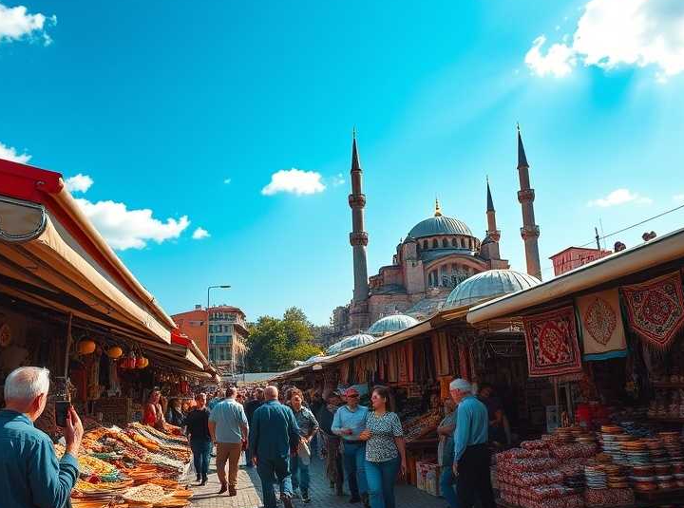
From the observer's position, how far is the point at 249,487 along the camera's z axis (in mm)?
8872

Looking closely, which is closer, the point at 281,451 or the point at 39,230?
the point at 39,230

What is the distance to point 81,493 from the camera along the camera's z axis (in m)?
4.07

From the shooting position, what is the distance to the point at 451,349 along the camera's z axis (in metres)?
8.17

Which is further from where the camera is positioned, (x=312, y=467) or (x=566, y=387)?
(x=312, y=467)

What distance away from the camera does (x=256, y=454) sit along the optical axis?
631cm

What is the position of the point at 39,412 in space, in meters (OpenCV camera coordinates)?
(-1.26, 0.66, 2.43)

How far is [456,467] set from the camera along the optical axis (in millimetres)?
5102

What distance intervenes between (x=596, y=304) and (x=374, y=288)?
45592 mm

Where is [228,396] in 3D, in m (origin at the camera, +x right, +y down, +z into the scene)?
(-1.56, 1.96, 8.03)

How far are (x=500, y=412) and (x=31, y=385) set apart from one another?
582cm

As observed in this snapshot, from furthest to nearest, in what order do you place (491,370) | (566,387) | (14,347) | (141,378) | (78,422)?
1. (141,378)
2. (491,370)
3. (566,387)
4. (14,347)
5. (78,422)

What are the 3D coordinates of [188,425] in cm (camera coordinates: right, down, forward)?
(-238, 266, 903)

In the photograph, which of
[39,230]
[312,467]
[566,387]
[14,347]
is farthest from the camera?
[312,467]

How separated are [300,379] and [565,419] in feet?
71.0

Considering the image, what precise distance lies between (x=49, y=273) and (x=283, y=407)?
12.2 feet

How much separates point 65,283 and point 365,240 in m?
36.4

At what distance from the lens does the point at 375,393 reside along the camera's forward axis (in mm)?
5661

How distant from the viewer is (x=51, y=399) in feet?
18.9

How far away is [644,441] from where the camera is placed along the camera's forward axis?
497 centimetres

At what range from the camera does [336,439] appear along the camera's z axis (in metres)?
8.08

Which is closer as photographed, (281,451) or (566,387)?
(281,451)

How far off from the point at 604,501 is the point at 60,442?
4730 millimetres
